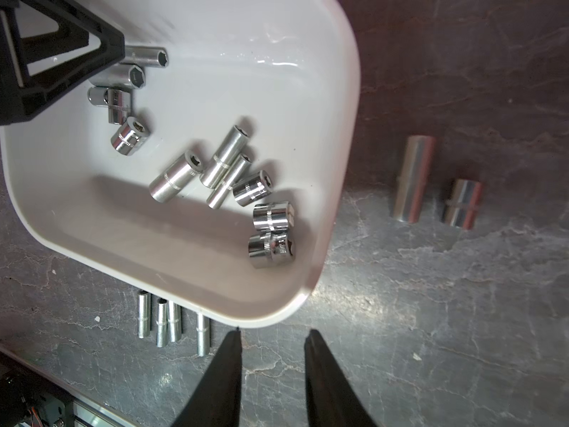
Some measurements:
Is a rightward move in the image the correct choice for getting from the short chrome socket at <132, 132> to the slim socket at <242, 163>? yes
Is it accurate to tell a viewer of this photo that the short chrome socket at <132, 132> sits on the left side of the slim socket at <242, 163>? yes
